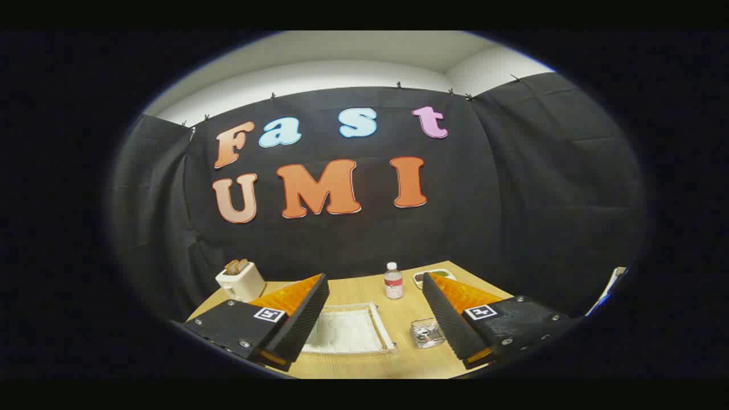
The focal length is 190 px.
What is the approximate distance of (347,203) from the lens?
826 mm

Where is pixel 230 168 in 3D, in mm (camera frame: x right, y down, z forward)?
(-712, -256, 734)

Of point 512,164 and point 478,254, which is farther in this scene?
point 478,254

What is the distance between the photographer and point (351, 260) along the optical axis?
2.789 ft

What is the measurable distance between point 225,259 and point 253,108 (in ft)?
3.17

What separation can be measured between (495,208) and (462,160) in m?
0.35

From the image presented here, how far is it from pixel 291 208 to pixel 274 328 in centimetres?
80.3

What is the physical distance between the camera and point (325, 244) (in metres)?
0.83

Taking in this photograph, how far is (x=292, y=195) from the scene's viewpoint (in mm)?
793

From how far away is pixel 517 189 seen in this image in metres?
0.72

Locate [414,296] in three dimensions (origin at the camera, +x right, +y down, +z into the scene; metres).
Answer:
(0.164, 0.355, 0.606)

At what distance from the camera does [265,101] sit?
2.355 feet

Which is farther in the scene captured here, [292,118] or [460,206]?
[460,206]

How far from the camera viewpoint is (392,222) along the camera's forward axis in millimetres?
860

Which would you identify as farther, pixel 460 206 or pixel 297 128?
pixel 460 206

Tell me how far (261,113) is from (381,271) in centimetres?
113.9

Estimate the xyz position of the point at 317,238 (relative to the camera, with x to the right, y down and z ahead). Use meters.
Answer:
(-0.239, 0.136, 0.824)

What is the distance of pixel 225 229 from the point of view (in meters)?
0.76

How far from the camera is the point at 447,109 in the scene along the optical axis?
84.1 centimetres

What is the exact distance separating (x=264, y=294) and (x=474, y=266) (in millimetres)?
1088

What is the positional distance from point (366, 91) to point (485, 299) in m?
1.06
